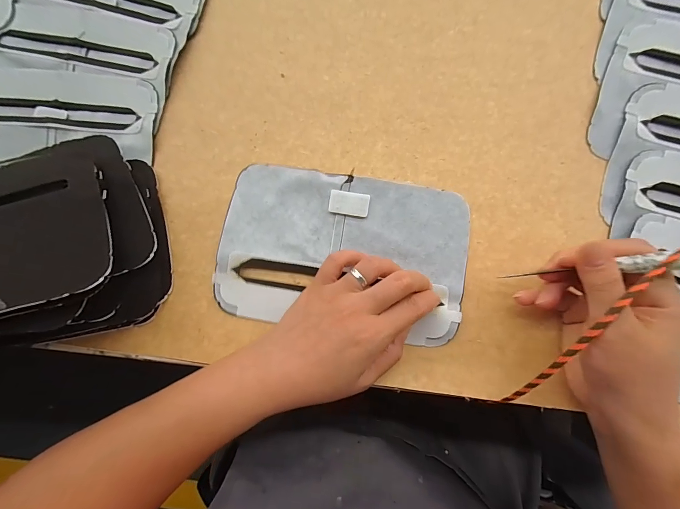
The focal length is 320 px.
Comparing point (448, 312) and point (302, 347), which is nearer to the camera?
point (302, 347)

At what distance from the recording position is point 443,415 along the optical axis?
15.60 inches

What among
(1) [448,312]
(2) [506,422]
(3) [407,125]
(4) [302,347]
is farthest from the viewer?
(2) [506,422]

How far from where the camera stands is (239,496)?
191 millimetres

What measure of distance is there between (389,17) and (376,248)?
8.23 inches

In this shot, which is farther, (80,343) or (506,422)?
(506,422)

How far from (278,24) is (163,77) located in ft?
0.373

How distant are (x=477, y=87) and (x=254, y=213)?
21.9cm

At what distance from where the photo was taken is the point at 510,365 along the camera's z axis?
0.245m

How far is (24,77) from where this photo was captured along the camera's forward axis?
284 millimetres

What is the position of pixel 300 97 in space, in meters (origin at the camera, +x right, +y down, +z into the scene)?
(-0.035, -0.140, 0.283)

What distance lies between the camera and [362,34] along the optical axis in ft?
0.936

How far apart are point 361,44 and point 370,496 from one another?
35.3cm

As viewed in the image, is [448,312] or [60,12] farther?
[60,12]

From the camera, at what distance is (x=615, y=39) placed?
269 mm

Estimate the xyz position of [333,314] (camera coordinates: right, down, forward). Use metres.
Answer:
(-0.005, 0.041, 0.216)

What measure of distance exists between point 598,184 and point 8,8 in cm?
55.1

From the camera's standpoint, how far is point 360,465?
0.740ft

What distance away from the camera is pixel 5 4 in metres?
0.299

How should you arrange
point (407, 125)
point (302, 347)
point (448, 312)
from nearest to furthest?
point (302, 347) < point (448, 312) < point (407, 125)

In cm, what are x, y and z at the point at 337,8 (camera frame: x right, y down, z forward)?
(-0.2, -22.4, 28.9)

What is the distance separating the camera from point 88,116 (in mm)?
280

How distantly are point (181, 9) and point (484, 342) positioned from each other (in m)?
0.387
